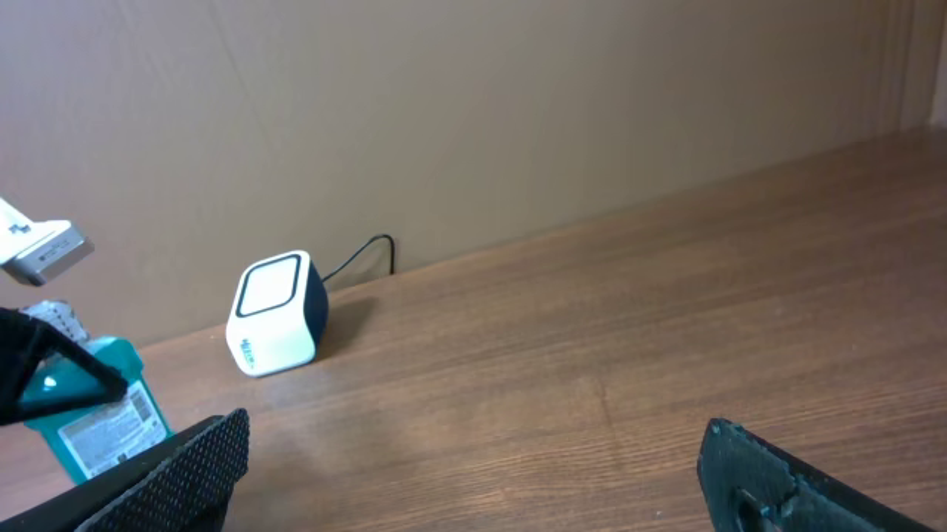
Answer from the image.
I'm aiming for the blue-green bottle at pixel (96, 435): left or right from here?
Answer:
left
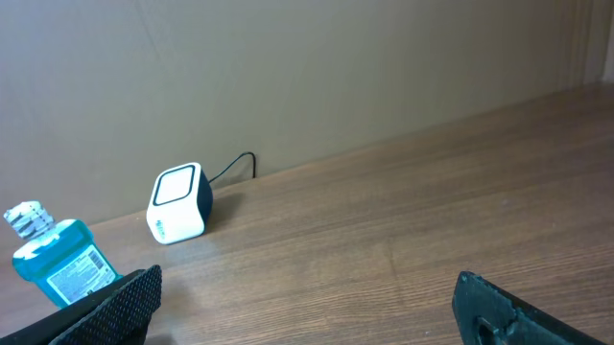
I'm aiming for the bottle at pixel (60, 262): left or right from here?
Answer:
left
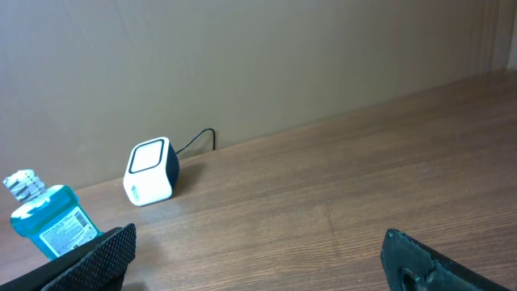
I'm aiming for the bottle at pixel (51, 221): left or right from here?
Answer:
left
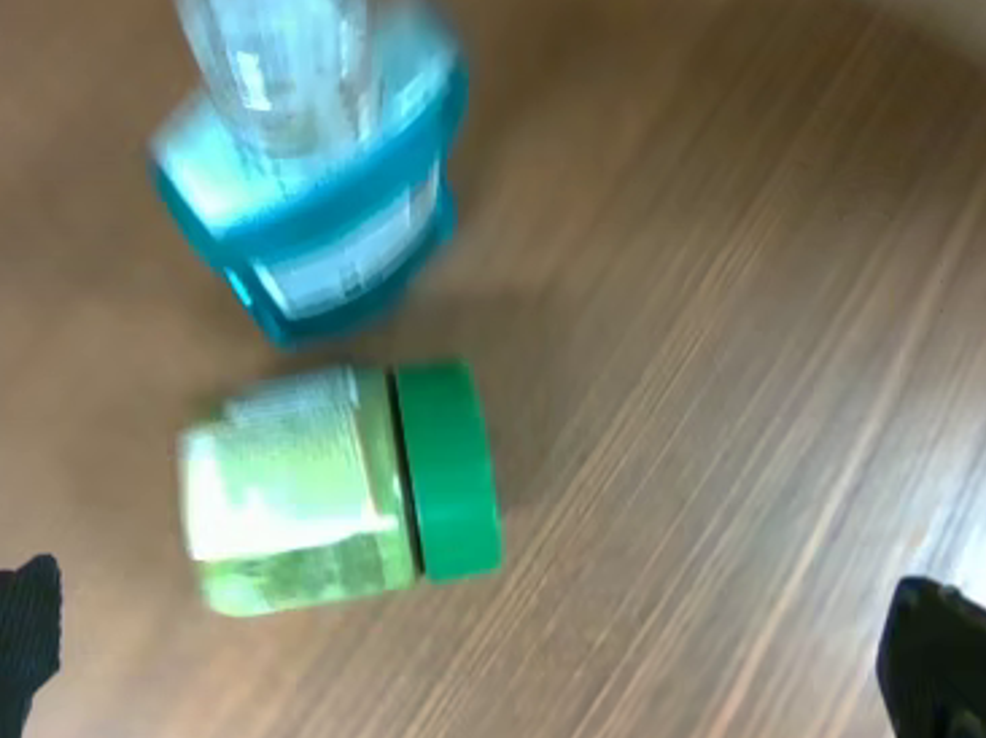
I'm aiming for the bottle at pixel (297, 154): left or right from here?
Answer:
left
